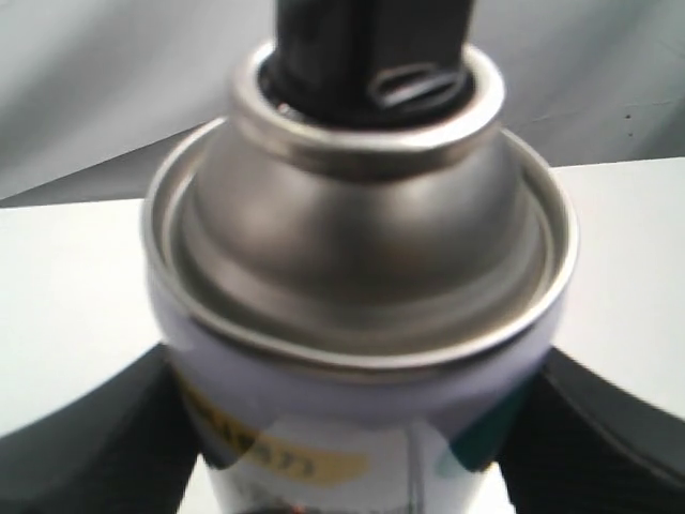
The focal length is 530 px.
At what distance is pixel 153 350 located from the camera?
0.325 feet

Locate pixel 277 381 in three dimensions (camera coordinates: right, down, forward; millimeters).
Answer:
(-8, 19, 68)

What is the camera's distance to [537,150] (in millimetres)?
864

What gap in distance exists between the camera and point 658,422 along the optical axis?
72 mm

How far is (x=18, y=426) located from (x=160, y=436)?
0.728ft

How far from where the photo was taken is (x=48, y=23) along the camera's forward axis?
0.498 meters

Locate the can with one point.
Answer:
(364, 354)

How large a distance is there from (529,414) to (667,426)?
0.024 meters

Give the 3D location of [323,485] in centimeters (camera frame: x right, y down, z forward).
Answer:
(-0.3, 3.7, 7.8)

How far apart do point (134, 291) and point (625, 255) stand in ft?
1.157

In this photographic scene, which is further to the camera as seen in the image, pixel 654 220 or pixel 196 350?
pixel 654 220

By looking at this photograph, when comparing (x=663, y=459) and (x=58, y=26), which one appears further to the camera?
(x=58, y=26)

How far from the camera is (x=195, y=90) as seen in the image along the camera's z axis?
0.590 metres

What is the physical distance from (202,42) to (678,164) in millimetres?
496

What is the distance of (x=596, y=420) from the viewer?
0.072m

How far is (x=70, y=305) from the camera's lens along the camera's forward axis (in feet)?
1.040

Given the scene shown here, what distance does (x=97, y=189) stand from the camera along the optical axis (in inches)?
24.75

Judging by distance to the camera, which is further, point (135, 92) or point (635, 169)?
point (135, 92)
